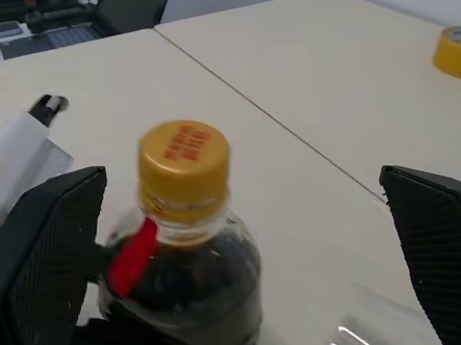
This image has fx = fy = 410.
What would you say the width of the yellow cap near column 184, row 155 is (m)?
0.028 m
